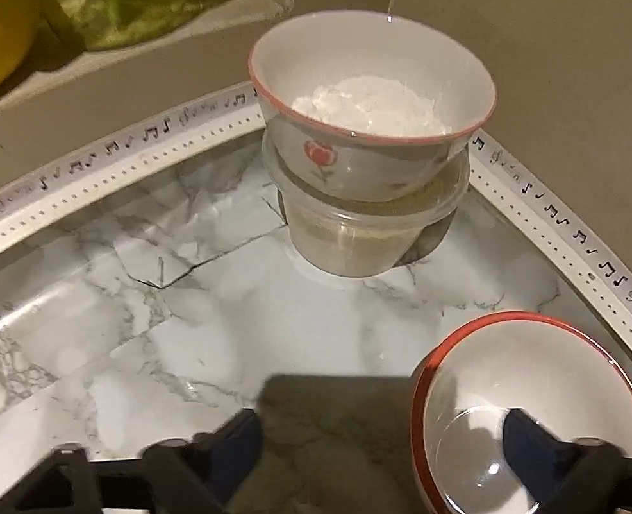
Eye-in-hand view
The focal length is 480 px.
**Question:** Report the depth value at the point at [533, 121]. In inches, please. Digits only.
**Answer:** 9.3

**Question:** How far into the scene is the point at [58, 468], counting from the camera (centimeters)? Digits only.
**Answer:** 8.2

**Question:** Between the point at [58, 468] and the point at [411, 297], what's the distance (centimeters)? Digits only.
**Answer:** 23.4

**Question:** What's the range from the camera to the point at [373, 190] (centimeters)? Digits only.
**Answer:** 21.2

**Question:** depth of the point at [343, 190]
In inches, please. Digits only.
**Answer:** 8.5

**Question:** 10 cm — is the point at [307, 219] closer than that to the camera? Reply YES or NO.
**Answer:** NO

